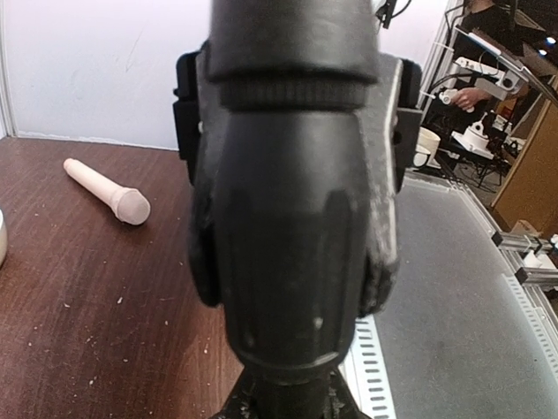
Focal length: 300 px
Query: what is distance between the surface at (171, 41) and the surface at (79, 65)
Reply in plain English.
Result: Approximately 23.1cm.
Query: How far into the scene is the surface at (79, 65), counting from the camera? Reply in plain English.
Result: Depth: 51.6cm.
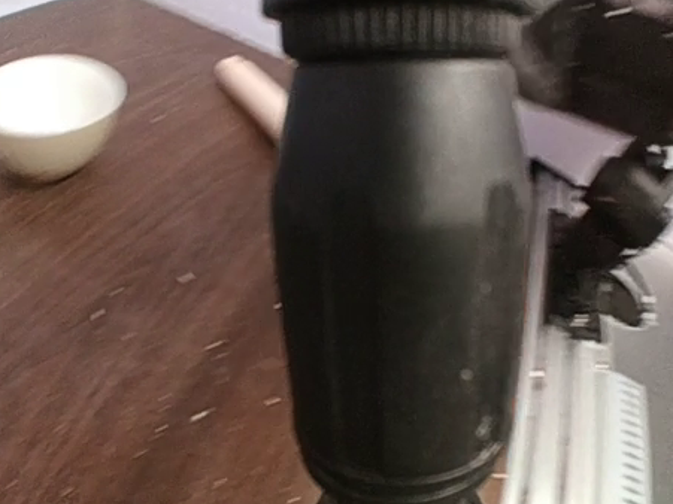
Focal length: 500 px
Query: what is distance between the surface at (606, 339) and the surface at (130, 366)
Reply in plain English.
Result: Approximately 40.3cm.
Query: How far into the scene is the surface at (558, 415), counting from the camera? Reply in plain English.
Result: Depth: 34.0cm.
